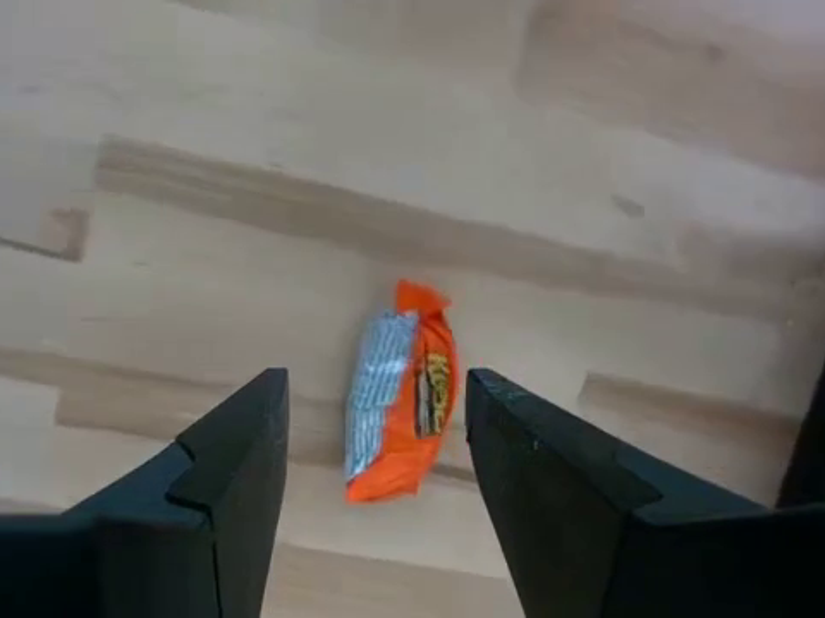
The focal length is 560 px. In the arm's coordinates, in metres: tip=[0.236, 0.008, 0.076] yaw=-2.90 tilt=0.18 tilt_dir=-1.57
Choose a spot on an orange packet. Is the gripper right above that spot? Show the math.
Orange packet: at (397, 412)
Going straight down, the gripper lands at: (359, 313)
Error right in the picture ≈ 0.012 m
Error up in the picture ≈ -0.031 m
Picture right, in the arm's axes = (cos(yaw), sin(yaw)) = (cos(-2.90), sin(-2.90)) = (-0.971, -0.239)
Picture up, in the arm's axes = (-sin(yaw), cos(yaw)) = (0.239, -0.971)
Move = error right · picture right + error up · picture up = 0.012 · (-0.971, -0.239) + (-0.031) · (0.239, -0.971) = (-0.019, 0.027) m
Target = tip + move = (0.236, 0.008) + (-0.019, 0.027) = (0.217, 0.035) m
Distance to move = √((-0.019)² + 0.027²) = 0.033 m
Lined up (within 0.02 m)? 0.033 ≥ 0.02, so no
